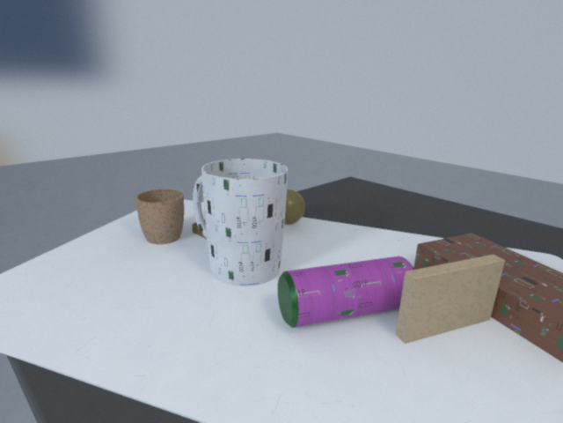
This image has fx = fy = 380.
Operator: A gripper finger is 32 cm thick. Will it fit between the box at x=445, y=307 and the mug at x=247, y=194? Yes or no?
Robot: no
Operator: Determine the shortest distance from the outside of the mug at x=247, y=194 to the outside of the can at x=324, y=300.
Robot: approx. 5 cm
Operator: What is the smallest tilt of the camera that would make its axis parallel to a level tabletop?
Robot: approx. 20 deg
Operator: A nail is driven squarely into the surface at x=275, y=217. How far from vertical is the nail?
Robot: approx. 88 deg
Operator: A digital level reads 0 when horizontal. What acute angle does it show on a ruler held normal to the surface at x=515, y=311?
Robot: approx. 0 deg
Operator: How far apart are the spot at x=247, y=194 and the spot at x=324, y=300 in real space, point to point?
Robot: approx. 13 cm
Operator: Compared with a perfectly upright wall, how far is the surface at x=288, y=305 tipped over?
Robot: approx. 1 deg
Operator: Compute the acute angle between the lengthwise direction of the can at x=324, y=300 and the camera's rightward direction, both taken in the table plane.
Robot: approx. 18 deg
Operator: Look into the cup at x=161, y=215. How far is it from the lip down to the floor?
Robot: approx. 6 cm
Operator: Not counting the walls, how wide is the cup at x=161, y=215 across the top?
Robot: approx. 6 cm
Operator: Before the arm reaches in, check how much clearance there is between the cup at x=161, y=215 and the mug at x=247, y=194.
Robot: approx. 4 cm
